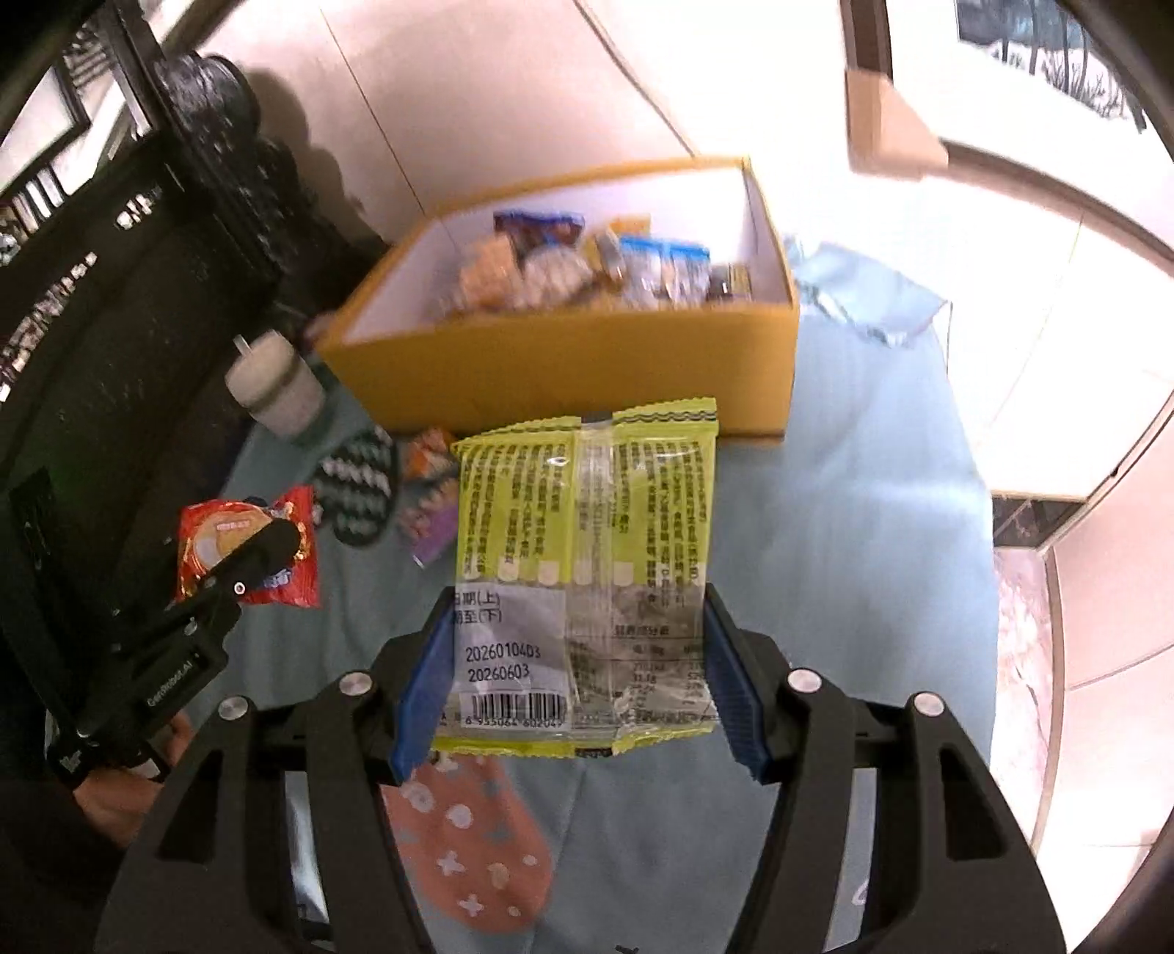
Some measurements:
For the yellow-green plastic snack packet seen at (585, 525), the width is 2.4 in.
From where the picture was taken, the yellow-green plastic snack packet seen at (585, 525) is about 4.2 in away.
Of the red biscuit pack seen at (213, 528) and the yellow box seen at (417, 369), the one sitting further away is the yellow box.
